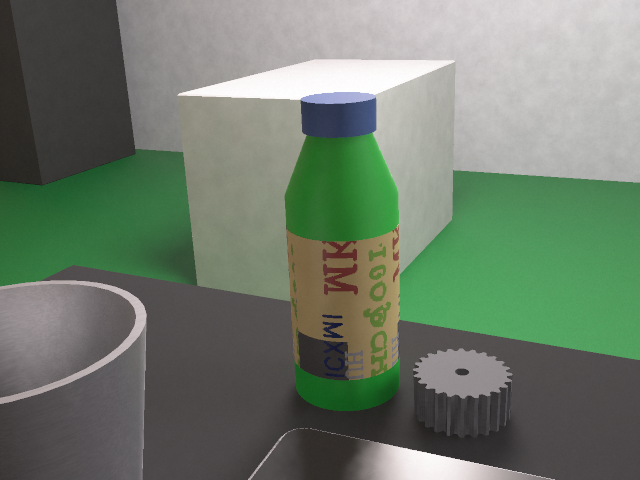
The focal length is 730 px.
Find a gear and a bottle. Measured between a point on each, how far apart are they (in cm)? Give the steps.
Gear: pixel (462, 392), depth ≈ 28.5 cm
Bottle: pixel (343, 257), depth ≈ 28.5 cm
Difference across the image ≈ 7.1 cm
Depth difference = 28.5 − 28.5 = 0.0 cm
Total distance = √(difference across the image² + depth difference²) = √(7.1² + 0.0²) = 7.1 cm
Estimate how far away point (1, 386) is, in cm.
24.0
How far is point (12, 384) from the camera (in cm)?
24.2
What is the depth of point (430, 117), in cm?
213.8
